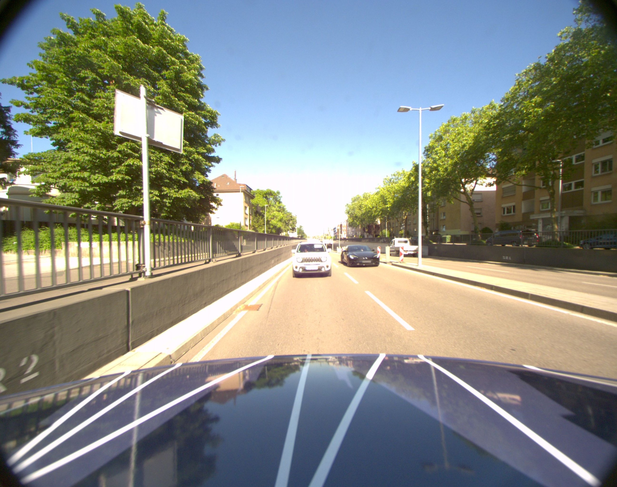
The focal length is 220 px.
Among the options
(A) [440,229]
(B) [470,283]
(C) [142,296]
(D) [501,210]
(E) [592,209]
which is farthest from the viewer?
(A) [440,229]

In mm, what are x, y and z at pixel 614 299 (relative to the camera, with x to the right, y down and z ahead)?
(8443, 1487, 5997)

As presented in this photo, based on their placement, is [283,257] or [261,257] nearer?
[261,257]

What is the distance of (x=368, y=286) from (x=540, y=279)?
26.9ft

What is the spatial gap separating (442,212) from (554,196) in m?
27.6

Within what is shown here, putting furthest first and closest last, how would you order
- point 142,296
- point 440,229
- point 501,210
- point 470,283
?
point 440,229, point 501,210, point 470,283, point 142,296

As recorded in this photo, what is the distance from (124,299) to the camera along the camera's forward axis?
293cm

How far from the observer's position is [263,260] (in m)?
10.7

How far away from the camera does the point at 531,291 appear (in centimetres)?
608

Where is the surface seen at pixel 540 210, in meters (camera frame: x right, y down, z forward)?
(28.20, -4.36, 26.45)

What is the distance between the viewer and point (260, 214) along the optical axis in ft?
186

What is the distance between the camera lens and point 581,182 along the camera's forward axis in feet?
79.6

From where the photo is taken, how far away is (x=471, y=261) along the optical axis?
61.0 feet

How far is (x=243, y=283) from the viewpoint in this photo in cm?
755

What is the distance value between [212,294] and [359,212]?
248 feet

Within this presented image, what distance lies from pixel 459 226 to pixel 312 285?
43398 mm

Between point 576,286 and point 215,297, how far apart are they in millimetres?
12494

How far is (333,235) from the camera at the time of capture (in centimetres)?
6053

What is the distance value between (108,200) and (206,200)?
19.0 feet

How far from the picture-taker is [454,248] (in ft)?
70.8

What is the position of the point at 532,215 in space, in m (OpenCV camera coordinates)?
(26.07, -3.54, 25.31)

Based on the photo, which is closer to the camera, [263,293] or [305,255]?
[263,293]

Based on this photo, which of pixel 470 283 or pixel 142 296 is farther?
pixel 470 283
